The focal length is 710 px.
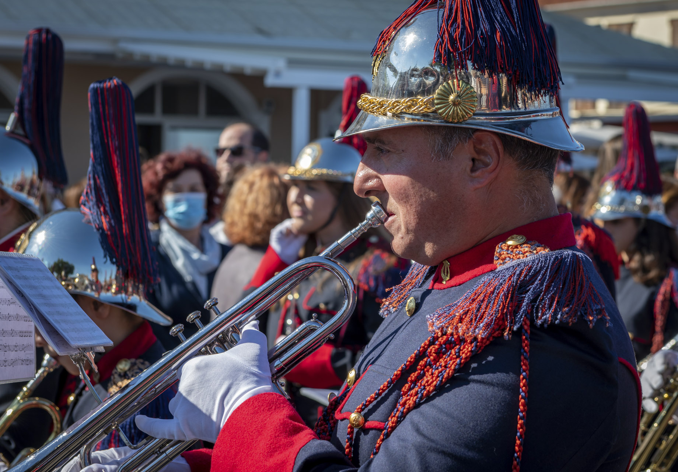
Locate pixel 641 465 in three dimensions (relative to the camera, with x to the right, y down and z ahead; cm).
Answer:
(133, 101, 315)

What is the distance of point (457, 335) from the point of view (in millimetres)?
1439

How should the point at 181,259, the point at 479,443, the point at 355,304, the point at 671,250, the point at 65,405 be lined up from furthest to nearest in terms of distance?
1. the point at 181,259
2. the point at 671,250
3. the point at 65,405
4. the point at 355,304
5. the point at 479,443

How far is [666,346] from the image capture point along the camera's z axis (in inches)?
132

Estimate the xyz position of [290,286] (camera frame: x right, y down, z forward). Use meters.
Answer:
(-0.13, 0.13, 1.87)

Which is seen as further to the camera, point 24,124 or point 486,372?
point 24,124

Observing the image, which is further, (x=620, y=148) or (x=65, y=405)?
(x=620, y=148)

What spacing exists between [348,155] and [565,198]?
5.87 feet

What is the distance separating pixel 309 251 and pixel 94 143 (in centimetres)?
178

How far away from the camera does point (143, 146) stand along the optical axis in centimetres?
1108

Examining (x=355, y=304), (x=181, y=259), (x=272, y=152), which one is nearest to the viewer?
(x=355, y=304)

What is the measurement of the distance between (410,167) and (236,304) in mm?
583

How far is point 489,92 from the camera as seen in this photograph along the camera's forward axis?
150 cm

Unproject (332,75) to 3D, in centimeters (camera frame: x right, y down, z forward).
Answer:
(-8, -207, 921)

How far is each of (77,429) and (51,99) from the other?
2.21m

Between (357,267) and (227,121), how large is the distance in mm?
8373

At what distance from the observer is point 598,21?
2736 cm

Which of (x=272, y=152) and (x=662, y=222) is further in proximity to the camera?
(x=272, y=152)

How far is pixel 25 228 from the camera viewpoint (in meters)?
3.11

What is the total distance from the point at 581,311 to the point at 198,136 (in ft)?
34.6

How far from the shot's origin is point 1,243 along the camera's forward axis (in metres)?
2.95

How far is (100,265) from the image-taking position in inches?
92.0

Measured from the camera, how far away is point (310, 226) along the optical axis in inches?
153
